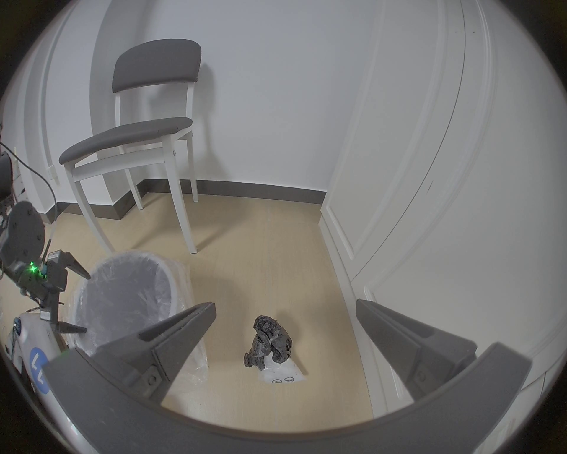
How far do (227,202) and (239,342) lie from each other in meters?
0.688

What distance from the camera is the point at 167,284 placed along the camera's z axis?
0.725 ft

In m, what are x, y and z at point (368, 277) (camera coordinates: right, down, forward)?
(0.231, 0.134, 0.373)

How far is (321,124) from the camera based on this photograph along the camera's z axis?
2.169 ft

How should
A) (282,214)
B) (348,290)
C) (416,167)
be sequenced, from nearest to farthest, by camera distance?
(416,167), (348,290), (282,214)

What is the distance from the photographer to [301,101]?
584 millimetres

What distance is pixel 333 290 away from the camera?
521 mm

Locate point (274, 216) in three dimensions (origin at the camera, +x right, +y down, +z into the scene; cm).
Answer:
(-4.5, -6.4, 80.1)

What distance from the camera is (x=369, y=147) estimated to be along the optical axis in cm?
38.8

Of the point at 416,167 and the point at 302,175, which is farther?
the point at 302,175

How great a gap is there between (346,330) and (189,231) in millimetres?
609

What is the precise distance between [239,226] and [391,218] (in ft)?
1.959

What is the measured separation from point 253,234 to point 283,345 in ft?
1.626

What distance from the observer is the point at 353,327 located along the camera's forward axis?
1.362ft

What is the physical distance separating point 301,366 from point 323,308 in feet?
0.649

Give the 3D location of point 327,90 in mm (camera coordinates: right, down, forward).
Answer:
(208, -646, 550)

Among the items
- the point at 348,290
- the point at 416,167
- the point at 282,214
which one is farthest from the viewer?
the point at 282,214

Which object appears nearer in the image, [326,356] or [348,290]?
[326,356]

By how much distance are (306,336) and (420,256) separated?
362 millimetres

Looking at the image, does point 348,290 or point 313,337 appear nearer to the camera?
point 313,337

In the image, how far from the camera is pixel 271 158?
30.17 inches

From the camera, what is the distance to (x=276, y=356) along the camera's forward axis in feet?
0.759

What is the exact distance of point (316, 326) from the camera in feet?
1.361
